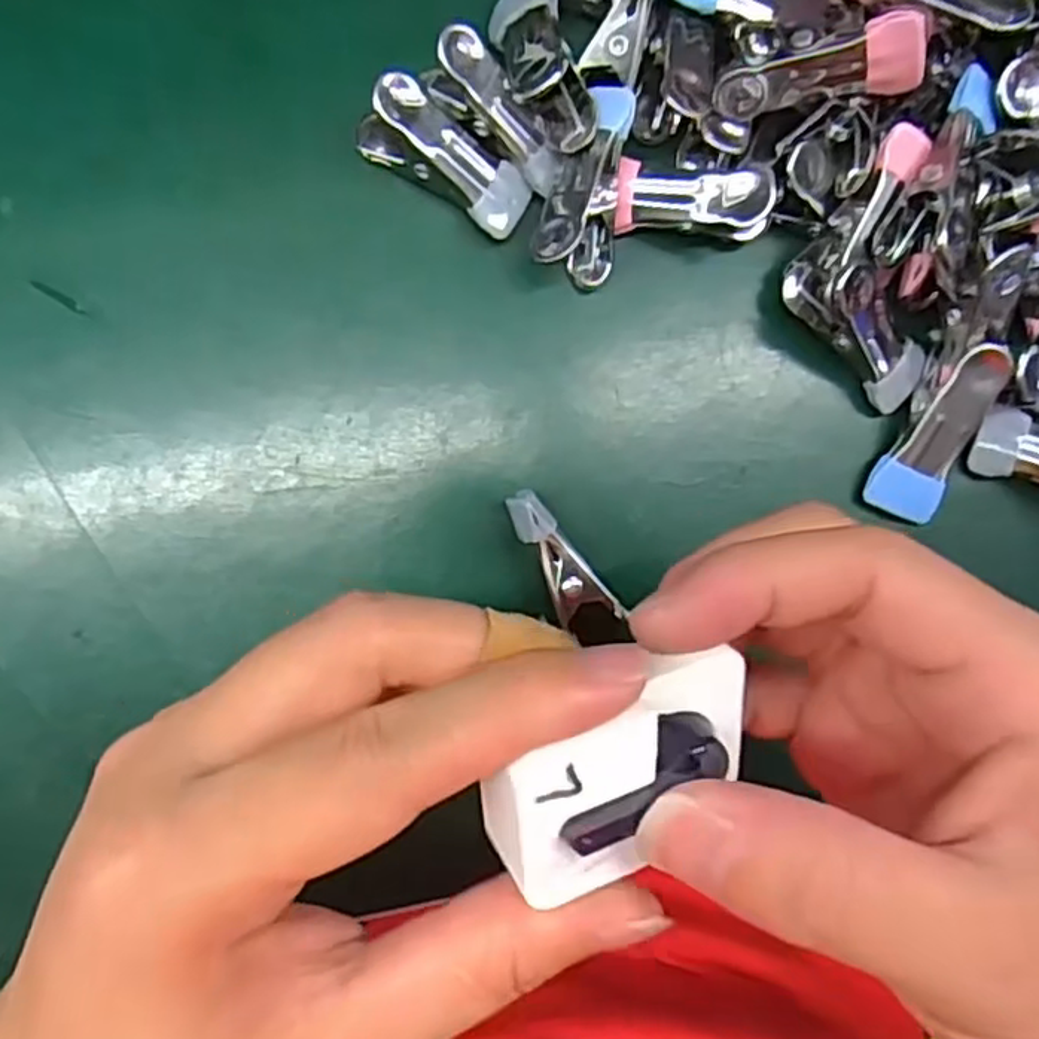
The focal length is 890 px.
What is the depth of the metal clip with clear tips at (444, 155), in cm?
25.1
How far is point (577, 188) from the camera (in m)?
0.235
